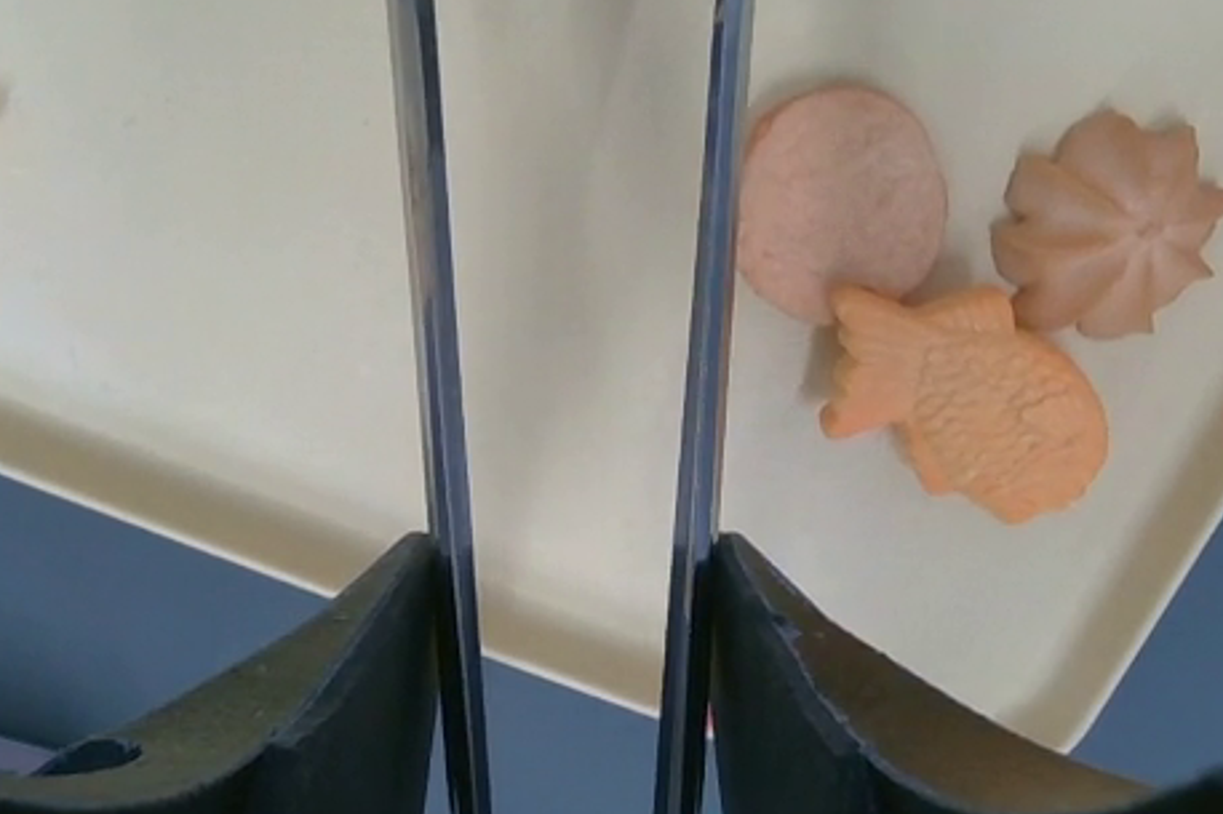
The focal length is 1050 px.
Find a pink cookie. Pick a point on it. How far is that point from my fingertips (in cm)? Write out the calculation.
Where the fingertips would meet: pixel (574, 556), depth ≈ 14.9 cm
Pink cookie: pixel (842, 206), depth ≈ 20.0 cm
Forward = object depth - fingertip depth = 20.0 - 14.9 = 5.1 cm
Right of the fingertips ≈ 5.0 cm
Down from the fingertips ≈ -6.0 cm
Straight-line distance = sqrt(forward^2 + right^2 + down^2) = sqrt(5.1^2 + 5.0^2 + (-6.0)^2) = 9.3 cm
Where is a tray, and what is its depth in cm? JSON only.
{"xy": [134, 305], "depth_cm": 20.4}
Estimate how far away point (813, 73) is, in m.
0.20
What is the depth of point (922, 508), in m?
0.22
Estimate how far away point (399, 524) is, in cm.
21.9
